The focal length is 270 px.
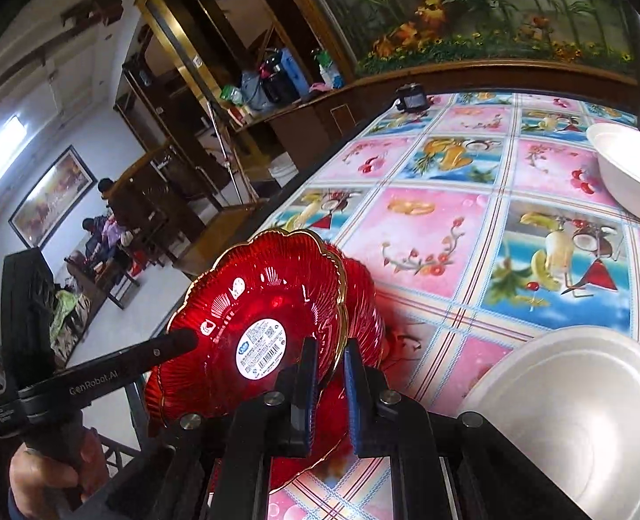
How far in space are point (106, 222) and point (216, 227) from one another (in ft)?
8.707

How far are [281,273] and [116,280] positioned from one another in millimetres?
3622

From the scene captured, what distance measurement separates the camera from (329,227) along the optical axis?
31.0cm

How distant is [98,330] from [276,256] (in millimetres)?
3827

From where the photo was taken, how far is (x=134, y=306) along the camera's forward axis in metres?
2.409

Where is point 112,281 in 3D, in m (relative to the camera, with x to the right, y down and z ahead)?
(-2.648, 0.228, 2.709)

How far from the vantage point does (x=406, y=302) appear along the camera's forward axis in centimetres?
19.6

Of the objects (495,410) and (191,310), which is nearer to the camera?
(495,410)

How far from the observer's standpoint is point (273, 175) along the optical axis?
6.691 ft

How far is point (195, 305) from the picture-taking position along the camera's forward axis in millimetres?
209

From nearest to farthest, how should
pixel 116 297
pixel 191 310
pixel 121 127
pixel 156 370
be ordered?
pixel 156 370 → pixel 191 310 → pixel 116 297 → pixel 121 127

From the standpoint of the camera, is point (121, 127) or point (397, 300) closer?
point (397, 300)

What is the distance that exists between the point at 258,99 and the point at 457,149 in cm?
165.0

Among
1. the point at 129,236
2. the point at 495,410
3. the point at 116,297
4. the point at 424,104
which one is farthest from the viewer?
the point at 116,297

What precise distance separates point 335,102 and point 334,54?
295mm

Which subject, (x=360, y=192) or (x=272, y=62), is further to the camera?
(x=272, y=62)

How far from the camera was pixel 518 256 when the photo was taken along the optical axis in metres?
0.171

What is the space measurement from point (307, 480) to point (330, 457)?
2.3cm

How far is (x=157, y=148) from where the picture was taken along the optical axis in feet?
3.540

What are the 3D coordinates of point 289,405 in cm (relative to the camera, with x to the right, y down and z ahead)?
(-1.0, 4.5, 7.6)

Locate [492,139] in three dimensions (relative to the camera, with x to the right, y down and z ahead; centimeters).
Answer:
(23.8, -17.3, 29.5)

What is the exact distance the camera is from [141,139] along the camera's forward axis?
356.1 centimetres

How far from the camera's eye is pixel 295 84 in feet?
4.766
